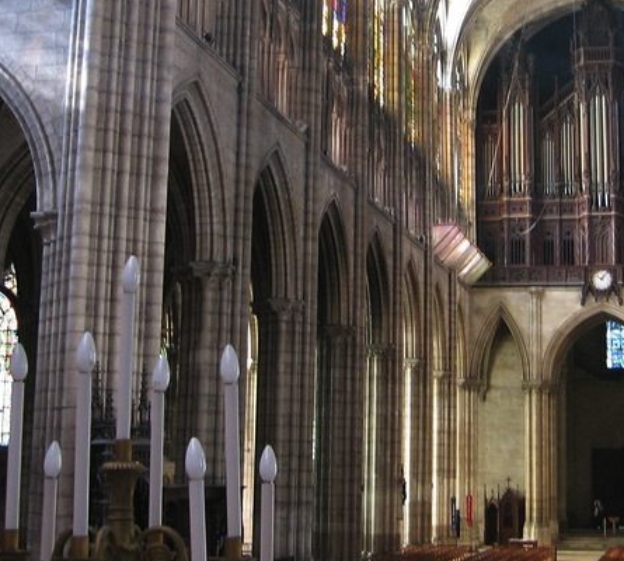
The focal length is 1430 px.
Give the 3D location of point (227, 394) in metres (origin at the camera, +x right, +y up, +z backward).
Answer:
(-0.23, -0.31, -3.92)

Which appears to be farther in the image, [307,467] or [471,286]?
[471,286]

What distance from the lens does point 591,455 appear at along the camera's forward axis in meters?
53.1

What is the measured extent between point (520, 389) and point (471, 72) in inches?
443

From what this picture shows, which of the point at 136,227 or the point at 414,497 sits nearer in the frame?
the point at 136,227

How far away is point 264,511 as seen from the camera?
155 inches

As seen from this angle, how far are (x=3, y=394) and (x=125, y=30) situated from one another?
11.9 m

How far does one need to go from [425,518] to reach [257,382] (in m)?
13.5

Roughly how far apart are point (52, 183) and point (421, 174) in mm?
24185

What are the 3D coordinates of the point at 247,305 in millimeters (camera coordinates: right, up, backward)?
(-1078, -402, -23867)

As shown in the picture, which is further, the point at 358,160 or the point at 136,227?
the point at 358,160

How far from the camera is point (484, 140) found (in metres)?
50.8

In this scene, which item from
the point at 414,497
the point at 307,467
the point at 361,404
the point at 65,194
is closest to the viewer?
the point at 65,194

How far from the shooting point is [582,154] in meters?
48.3

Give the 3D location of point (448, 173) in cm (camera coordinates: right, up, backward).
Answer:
(442, 351, -4674)

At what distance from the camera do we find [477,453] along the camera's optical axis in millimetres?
50733

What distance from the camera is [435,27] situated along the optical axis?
4553 cm

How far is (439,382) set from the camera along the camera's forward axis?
4604cm

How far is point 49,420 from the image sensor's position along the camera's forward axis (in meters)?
18.2

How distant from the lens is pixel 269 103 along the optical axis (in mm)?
26590

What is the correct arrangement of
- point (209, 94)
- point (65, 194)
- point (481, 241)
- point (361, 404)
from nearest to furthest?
point (65, 194)
point (209, 94)
point (361, 404)
point (481, 241)

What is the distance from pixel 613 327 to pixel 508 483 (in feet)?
21.9

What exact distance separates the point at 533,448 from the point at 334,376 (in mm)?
17152
